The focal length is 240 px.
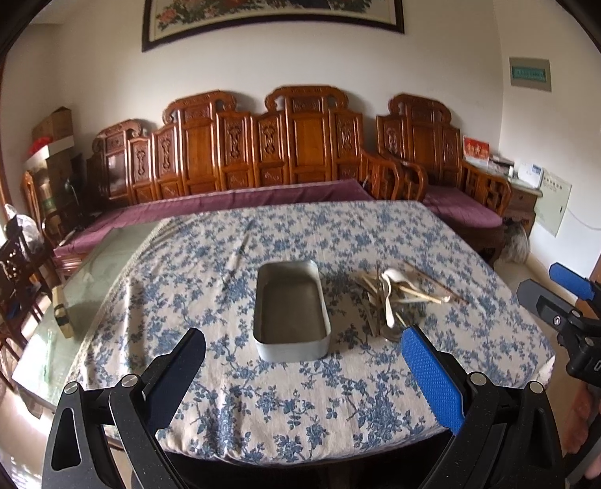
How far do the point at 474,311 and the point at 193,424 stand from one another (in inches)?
22.73

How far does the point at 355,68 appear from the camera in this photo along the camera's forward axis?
1.260 meters

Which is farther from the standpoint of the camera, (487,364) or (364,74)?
(364,74)

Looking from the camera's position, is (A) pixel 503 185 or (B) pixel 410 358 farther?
(A) pixel 503 185

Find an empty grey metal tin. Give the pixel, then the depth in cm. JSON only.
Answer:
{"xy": [291, 309], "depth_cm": 46.0}

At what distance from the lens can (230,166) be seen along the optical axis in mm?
1436

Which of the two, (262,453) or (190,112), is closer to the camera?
(262,453)

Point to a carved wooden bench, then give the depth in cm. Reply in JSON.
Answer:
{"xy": [264, 150], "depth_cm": 142.3}

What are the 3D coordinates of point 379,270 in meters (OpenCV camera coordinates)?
(0.188, 0.061, 0.555)

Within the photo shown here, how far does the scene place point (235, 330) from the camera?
0.418m

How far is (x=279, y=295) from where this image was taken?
49.2 centimetres

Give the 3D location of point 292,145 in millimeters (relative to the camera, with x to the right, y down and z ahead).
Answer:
(-53, -617, 1421)

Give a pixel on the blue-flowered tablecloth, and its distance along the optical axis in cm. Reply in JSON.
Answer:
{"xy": [304, 390], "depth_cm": 31.4}

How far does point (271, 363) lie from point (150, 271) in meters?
0.447

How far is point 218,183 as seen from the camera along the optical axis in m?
1.464

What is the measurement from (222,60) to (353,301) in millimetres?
1615

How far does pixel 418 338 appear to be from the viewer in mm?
95

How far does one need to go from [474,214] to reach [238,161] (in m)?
1.417

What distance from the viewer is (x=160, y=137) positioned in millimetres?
1337

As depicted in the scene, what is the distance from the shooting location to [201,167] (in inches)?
56.04
